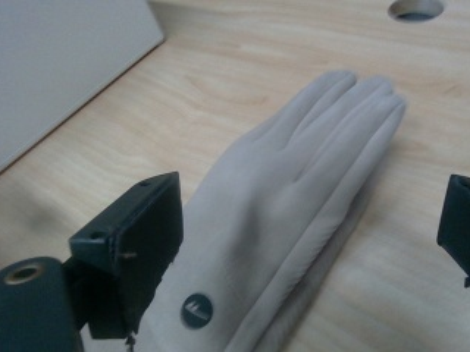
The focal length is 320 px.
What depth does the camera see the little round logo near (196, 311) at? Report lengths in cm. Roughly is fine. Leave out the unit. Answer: 15
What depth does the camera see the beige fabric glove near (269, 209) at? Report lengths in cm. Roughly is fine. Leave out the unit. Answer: 17
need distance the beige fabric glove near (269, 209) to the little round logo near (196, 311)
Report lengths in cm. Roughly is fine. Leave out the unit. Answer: 6
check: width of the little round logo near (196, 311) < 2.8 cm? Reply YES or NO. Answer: YES.
